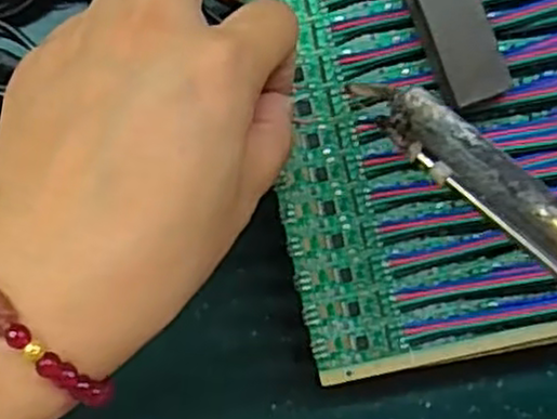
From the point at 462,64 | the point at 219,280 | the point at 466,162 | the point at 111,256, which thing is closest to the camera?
the point at 111,256

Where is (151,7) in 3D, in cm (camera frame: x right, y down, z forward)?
(-3.4, -5.5, 20.9)

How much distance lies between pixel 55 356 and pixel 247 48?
94 millimetres

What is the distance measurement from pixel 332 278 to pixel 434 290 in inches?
1.39

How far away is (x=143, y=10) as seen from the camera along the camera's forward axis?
20.8cm

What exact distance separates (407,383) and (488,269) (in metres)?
0.060

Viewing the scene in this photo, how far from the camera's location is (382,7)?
11.01 inches

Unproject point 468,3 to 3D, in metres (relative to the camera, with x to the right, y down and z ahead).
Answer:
(0.062, -0.067, 0.261)

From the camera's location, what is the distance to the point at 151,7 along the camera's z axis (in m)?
0.209

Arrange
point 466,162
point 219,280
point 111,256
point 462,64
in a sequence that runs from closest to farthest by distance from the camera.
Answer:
1. point 111,256
2. point 466,162
3. point 462,64
4. point 219,280

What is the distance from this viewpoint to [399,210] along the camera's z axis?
0.281 m

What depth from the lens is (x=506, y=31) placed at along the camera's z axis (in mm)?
279

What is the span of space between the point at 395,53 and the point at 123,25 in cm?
11.0

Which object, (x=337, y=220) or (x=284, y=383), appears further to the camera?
(x=284, y=383)

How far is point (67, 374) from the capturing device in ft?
0.614

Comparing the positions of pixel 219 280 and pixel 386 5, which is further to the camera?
pixel 219 280

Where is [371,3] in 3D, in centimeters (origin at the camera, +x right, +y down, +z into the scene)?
(3.3, -7.3, 28.0)

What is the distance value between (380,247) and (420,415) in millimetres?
76

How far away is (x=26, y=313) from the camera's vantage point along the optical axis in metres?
0.187

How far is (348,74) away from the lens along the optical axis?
280mm

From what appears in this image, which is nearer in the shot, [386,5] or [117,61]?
[117,61]

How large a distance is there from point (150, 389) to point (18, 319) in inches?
5.13

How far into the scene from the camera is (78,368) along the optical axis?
191 mm
